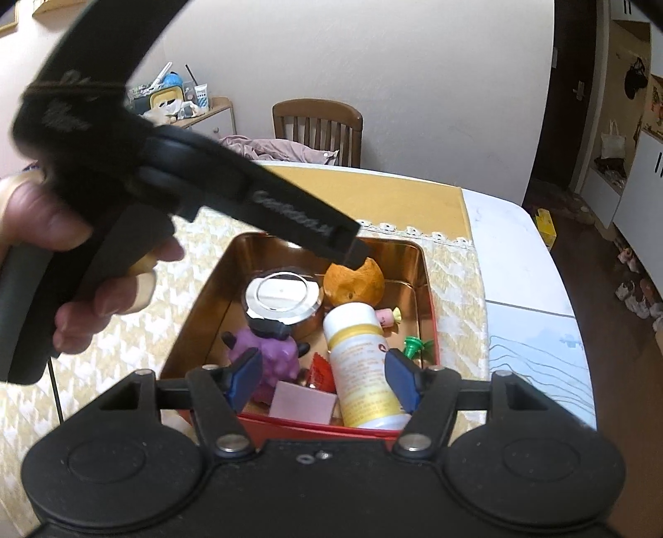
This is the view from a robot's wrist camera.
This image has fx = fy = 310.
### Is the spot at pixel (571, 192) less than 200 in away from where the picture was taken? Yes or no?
yes

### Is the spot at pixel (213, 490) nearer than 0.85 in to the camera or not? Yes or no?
no

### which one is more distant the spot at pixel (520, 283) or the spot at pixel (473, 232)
the spot at pixel (473, 232)

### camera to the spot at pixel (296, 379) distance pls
approximately 8.6 in

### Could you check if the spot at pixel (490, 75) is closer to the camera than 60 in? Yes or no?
yes

